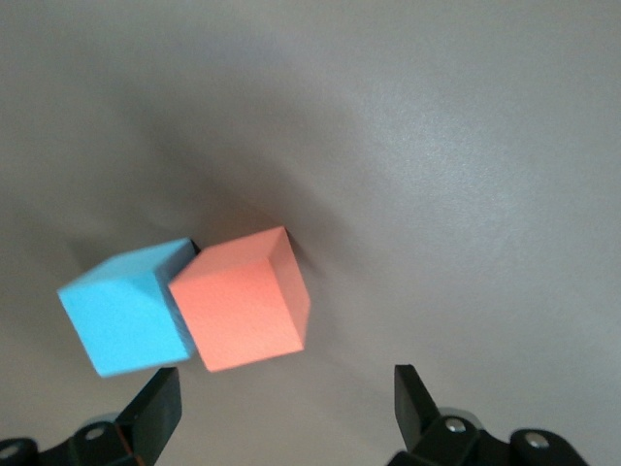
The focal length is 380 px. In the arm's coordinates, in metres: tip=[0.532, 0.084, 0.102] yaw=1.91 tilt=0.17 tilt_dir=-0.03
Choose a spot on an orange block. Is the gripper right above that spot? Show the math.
Orange block: at (240, 295)
Going straight down, the gripper lands at: (299, 308)
Error right in the image ≈ -0.031 m
Error up in the image ≈ 0.014 m
Image right, in the arm's axes = (cos(yaw), sin(yaw)) = (cos(1.91), sin(1.91)) = (-0.333, 0.943)
Image up, in the arm's axes = (-sin(yaw), cos(yaw)) = (-0.943, -0.333)
Move = error right × image right + error up × image up = -0.031 × (-0.333, 0.943) + 0.014 × (-0.943, -0.333) = (-0.003, -0.034) m
Target = tip + move = (0.532, 0.084) + (-0.003, -0.034) = (0.529, 0.050) m
Distance to move = √((-0.003)² + (-0.034)²) = 0.034 m
Lined up (within 0.02 m)? 0.034 ≥ 0.02, so no
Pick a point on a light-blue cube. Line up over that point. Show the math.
Light-blue cube: at (121, 310)
Going straight down, the gripper lands at: (299, 308)
Error right in the image ≈ -0.101 m
Error up in the image ≈ 0.004 m
Image right, in the arm's axes = (cos(yaw), sin(yaw)) = (cos(1.91), sin(1.91)) = (-0.333, 0.943)
Image up, in the arm's axes = (-sin(yaw), cos(yaw)) = (-0.943, -0.333)
Move = error right × image right + error up × image up = -0.101 × (-0.333, 0.943) + 0.004 × (-0.943, -0.333) = (0.030, -0.097) m
Target = tip + move = (0.532, 0.084) + (0.030, -0.097) = (0.562, -0.013) m
Distance to move = √(0.030² + (-0.097)²) = 0.102 m
Lined up to begin with (within 0.02 m)? 0.102 ≥ 0.02, so no
